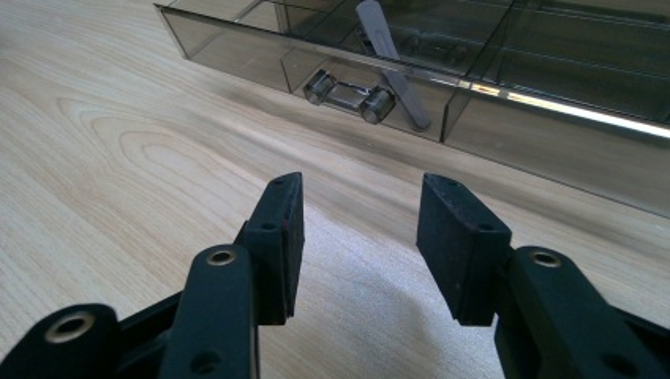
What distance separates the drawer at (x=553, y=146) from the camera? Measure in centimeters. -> roughly 10.3 cm
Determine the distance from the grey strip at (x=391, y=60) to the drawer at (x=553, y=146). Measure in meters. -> roughly 0.057 m
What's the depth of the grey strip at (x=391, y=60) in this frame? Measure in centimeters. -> roughly 11.5 cm
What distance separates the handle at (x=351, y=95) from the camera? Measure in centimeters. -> roughly 12.6 cm
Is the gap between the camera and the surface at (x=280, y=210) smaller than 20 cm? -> yes
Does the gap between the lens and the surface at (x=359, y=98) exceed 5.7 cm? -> yes
